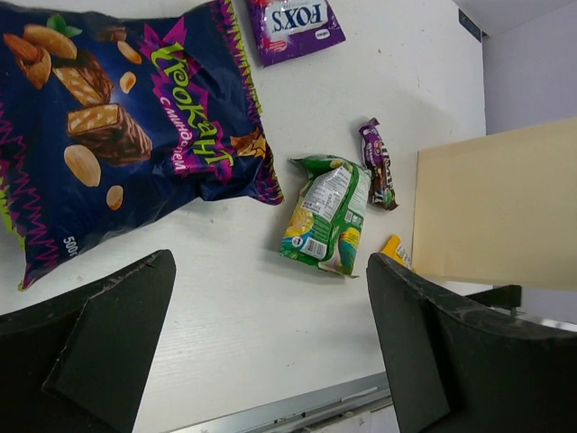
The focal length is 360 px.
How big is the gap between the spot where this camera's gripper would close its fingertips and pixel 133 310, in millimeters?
57

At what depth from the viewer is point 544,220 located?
0.425m

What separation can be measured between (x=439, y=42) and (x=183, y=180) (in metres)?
0.630

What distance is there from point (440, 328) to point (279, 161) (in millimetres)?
341

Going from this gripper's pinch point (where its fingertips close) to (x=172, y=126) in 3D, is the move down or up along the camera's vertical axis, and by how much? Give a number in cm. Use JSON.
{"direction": "up", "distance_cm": 8.3}

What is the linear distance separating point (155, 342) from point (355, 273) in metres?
0.376

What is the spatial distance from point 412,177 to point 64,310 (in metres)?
0.571

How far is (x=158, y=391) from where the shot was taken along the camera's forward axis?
0.306 m

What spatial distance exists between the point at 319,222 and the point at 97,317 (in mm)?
307

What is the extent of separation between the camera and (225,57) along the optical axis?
1.010ft

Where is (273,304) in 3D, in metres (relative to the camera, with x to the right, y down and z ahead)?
(-0.009, 0.093, 0.389)

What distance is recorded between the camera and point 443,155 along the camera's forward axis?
21.68 inches

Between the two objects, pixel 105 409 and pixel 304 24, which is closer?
pixel 105 409

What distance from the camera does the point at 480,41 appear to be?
2.623 ft

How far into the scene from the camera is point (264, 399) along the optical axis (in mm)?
373

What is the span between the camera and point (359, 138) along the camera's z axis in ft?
1.640

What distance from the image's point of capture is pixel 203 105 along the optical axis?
292mm

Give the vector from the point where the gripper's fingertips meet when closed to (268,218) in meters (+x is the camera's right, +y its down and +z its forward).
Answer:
(-0.010, -0.018, 0.243)

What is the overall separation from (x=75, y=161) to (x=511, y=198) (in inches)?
19.40

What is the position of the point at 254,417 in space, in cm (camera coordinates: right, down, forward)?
(-2.8, 20.5, 36.6)

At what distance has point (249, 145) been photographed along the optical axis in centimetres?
31.1

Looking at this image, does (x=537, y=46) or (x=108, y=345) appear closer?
(x=108, y=345)

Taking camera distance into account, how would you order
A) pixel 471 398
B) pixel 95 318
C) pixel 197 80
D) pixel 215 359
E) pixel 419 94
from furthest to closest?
1. pixel 419 94
2. pixel 215 359
3. pixel 197 80
4. pixel 95 318
5. pixel 471 398

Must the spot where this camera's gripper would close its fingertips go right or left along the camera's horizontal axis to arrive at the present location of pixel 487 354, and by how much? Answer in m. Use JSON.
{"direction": "right", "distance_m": 0.042}

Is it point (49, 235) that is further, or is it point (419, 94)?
point (419, 94)

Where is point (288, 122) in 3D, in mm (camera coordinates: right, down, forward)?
(7, -116, 419)

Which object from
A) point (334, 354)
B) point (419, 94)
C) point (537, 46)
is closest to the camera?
point (334, 354)
